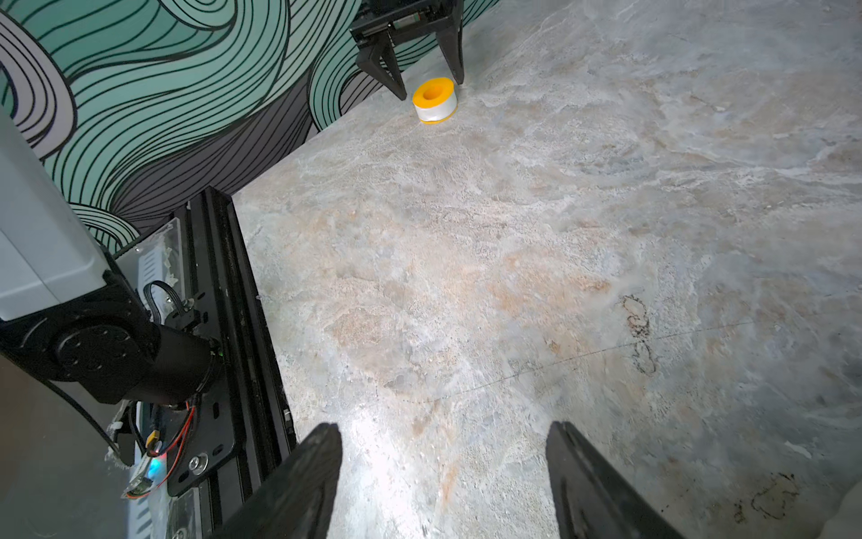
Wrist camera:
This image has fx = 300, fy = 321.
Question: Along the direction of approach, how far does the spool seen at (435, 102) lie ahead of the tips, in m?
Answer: 0.377 metres.

